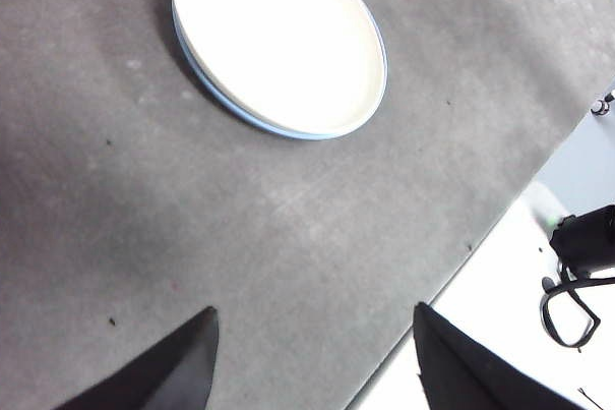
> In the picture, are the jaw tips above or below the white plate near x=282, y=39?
The jaw tips appear below the white plate near x=282, y=39 in the picture.
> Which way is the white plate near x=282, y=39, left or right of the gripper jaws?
Confirmed: left.
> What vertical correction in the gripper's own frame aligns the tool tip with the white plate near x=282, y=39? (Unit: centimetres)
Go 6.7 cm up.
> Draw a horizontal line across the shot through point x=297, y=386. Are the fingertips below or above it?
In the shot, the fingertips are above point x=297, y=386.
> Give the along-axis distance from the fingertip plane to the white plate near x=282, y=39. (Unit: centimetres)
Approximately 34.7 cm.
